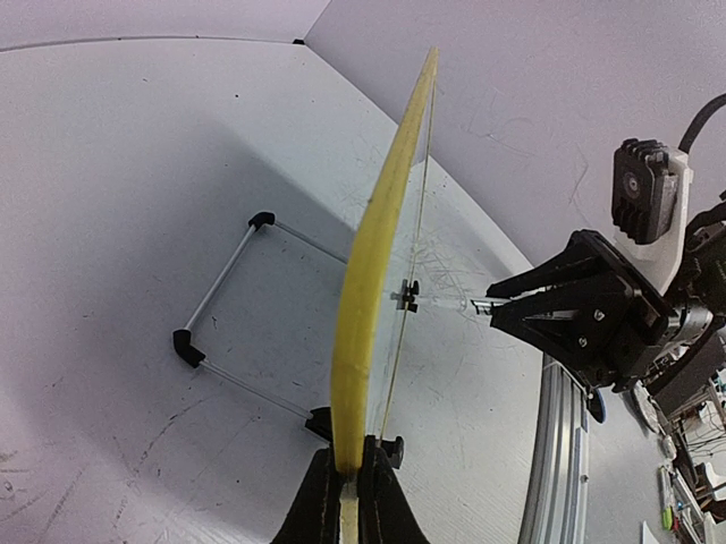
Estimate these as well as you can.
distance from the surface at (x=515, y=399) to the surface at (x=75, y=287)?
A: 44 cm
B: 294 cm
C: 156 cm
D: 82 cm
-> A
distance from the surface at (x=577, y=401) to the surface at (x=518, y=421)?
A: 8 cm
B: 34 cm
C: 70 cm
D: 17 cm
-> D
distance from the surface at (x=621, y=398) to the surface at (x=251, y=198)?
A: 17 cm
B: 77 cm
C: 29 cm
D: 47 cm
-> B
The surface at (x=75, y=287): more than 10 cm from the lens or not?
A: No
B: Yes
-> B
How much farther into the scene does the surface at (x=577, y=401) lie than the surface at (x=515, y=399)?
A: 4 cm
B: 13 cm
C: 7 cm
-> C
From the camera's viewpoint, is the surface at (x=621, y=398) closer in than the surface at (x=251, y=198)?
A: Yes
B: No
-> B
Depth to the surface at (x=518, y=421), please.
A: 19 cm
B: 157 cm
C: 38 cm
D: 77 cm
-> C
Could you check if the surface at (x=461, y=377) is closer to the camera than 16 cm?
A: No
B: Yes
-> A
